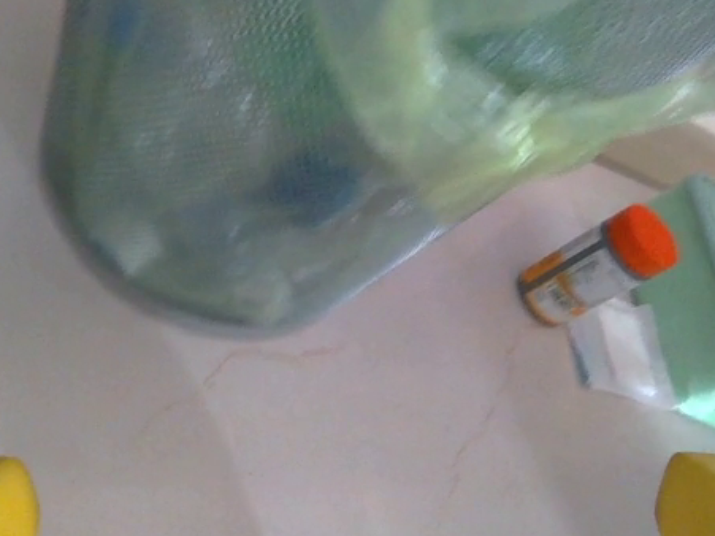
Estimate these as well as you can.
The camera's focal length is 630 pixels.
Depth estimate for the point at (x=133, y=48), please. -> The camera is 0.210 meters from the point at (x=133, y=48).
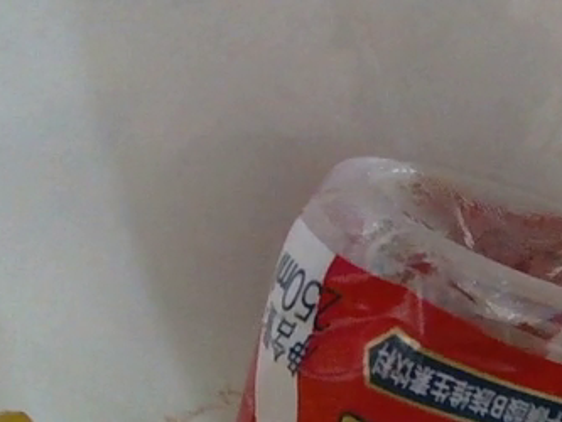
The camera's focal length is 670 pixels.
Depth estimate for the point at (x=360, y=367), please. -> The camera is 0.071 meters from the point at (x=360, y=367).
